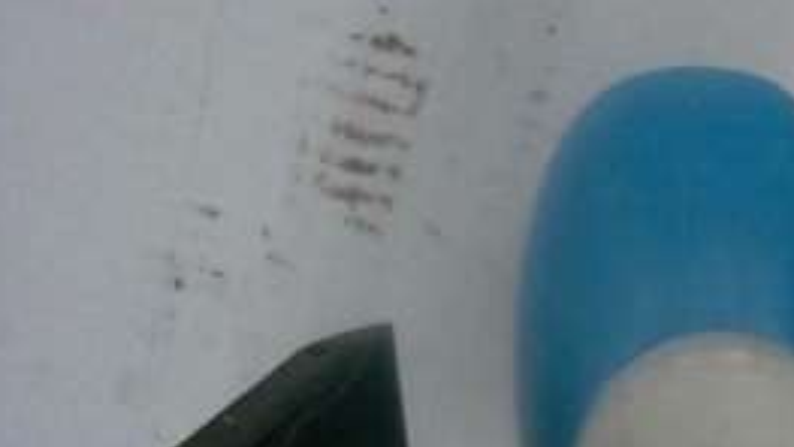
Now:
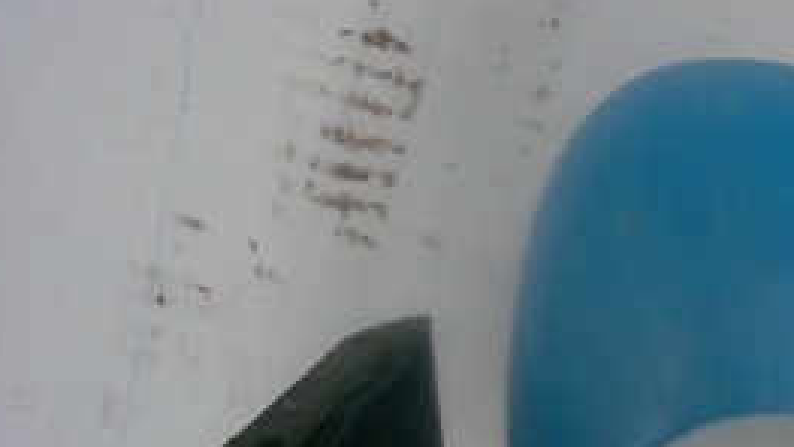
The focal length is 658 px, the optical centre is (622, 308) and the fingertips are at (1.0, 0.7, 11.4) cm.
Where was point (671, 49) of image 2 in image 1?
[656, 57]
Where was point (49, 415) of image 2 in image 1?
[68, 392]
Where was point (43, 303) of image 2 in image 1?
[64, 285]
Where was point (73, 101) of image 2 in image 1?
[98, 95]
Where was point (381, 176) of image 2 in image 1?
[388, 170]
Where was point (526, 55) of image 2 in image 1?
[524, 60]
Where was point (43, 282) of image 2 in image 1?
[65, 265]
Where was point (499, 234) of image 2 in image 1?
[497, 224]
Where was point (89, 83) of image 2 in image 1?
[113, 79]
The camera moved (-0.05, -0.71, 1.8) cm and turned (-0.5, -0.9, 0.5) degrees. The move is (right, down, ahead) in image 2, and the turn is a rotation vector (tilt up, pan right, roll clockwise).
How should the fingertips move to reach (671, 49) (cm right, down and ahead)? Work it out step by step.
Match in image 1: (656, 57)
Lens distortion: small
Corrected for the turn = (656, 57) rotated by (0.5, 0.9, -0.5) degrees = (664, 50)
Disparity in x = 664 - 671 = -7 px, too small to triangulate
Estimated depth ~ 21.1 cm
Right of the camera = (x - centre x) * depth / focal length = (671 - 622) * 21.1 / 658 = 1.6 cm
Down from the camera = (y - centre y) * depth / focal length = (49 - 308) * 21.1 / 658 = -8.3 cm
From the fingertips = (right, down, depth) - fingertips = (1.6, -8.3, 21.1) - (1.0, 0.7, 11.4) = (0.6, -9.0, 9.7) cm
Between the fingers? no
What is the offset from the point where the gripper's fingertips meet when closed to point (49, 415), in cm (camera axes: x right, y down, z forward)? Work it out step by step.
Match in image 1: (68, 392)
Lens distortion: small
Corrected for the turn = (68, 392) rotated by (0.5, 0.9, -0.5) degrees = (87, 390)
Disparity in x = 87 - 49 = 38 px
Pixels from centre = 87 - 622 = -535 px
Depth = (focal length * move right - pixels from centre * move ahead) / disparity = (658 * (-0.05) - (-535) * 1.8) / 38 = (-32.9 - (-963)) / 38 = 930.1 / 38 = 24.5 cm
Right of the camera ~ -21.6 cm
Down from the camera ~ 4.0 cm
From the fingertips = (right, down, depth) - fingertips = (-21.6, 4.0, 24.5) - (1.0, 0.7, 11.4) = (-22.6, 3.3, 13.1) cm
Between the fingers? no
